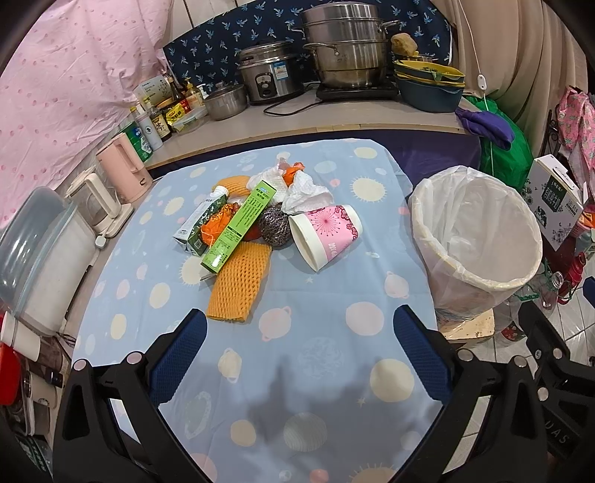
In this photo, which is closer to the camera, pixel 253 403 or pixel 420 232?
pixel 253 403

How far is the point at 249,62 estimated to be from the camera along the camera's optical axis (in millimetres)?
662

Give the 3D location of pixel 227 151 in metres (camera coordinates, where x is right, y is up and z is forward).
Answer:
(-0.213, 0.271, 0.633)

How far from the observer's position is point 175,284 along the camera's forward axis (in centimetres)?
33.9

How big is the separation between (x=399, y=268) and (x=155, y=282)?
15.83 inches

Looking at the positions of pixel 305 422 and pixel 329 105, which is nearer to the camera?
pixel 305 422

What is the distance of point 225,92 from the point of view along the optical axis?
731mm

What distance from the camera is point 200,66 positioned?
2.906ft

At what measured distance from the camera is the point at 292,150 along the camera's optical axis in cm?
53.1

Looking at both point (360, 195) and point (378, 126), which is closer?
point (360, 195)

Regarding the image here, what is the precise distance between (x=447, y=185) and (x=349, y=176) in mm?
193

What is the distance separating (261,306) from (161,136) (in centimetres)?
99.3

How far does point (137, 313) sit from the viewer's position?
1.025 ft

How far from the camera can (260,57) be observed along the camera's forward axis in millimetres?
644

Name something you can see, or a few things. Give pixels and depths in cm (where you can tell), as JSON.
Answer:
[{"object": "orange foam net", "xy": [238, 284]}, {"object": "blue dotted tablecloth", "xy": [316, 334], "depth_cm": 25.2}, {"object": "pink paper cup", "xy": [327, 232], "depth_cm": 29.3}, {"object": "white-lined bin", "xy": [475, 237], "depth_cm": 39.6}, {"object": "steel scourer", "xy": [274, 229], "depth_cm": 32.4}, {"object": "long green box", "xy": [240, 226], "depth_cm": 31.1}]

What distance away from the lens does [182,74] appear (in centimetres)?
91.3

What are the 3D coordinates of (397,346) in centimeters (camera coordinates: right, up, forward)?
(11.2, -12.0, 22.3)

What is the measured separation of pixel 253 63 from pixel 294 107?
261 mm
